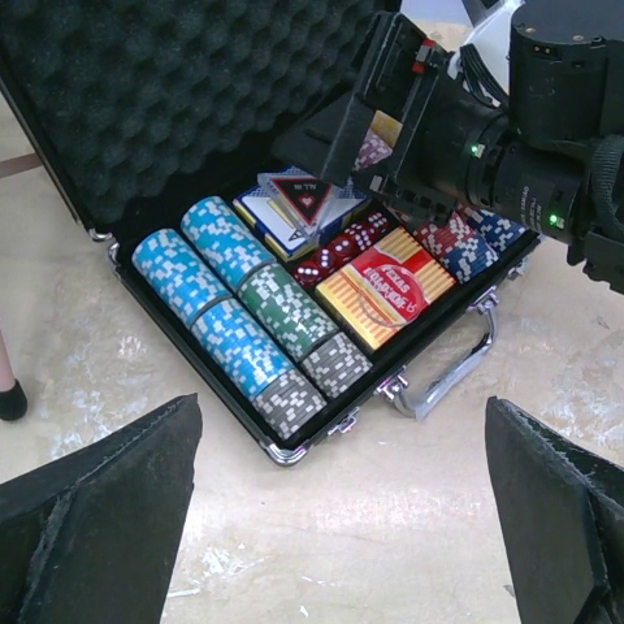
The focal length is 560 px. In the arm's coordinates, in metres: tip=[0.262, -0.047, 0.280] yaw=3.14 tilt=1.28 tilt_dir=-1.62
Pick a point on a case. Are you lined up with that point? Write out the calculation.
Case: at (155, 87)
Spot straight below the gripper: (297, 511)
Error right in the image ≈ -0.108 m
Error up in the image ≈ 0.235 m
Image right, in the arm's axes = (cos(yaw), sin(yaw)) = (cos(3.14), sin(3.14)) = (-1.000, 0.002)
Image up, in the arm's axes = (-sin(yaw), cos(yaw)) = (-0.002, -1.000)
Move = error right × image right + error up × image up = -0.108 × (-1.000, 0.002) + 0.235 × (-0.002, -1.000) = (0.108, -0.235) m
Target = tip + move = (0.262, -0.047) + (0.108, -0.235) = (0.370, -0.282) m
Distance to move = √(0.108² + (-0.235)²) = 0.259 m
Lined up (within 0.02 m)? 0.259 ≥ 0.02, so no
